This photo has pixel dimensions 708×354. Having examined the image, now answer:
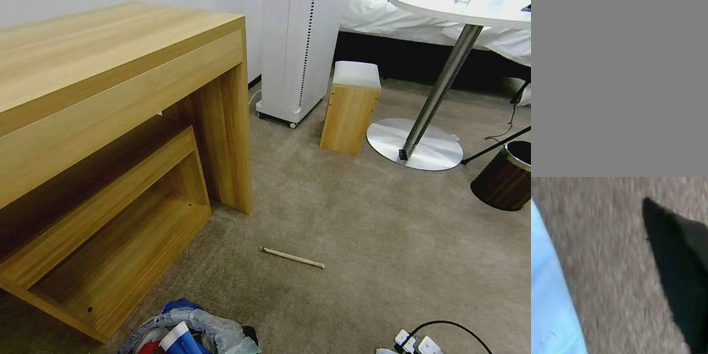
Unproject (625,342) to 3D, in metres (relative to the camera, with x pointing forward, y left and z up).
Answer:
(0.175, -0.002, -0.034)

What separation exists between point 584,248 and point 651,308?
5.1cm

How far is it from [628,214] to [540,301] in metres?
0.062

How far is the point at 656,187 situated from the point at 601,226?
1.49 inches

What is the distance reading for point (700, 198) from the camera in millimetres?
183

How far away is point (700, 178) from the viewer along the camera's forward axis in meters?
0.181

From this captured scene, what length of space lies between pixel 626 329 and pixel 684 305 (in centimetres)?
7.3

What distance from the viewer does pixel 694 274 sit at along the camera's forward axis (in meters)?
0.097

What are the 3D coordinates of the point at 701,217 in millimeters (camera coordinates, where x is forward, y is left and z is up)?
(185, -49, 23)

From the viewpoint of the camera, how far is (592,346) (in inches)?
6.56

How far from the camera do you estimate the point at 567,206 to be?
0.487 feet

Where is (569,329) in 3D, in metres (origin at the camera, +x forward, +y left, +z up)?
(0.157, 0.028, -0.027)

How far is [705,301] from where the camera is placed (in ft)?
0.308

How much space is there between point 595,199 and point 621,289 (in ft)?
0.140

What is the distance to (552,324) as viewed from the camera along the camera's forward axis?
0.152 meters

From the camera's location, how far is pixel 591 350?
16.7 cm

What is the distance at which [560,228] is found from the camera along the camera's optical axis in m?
0.148
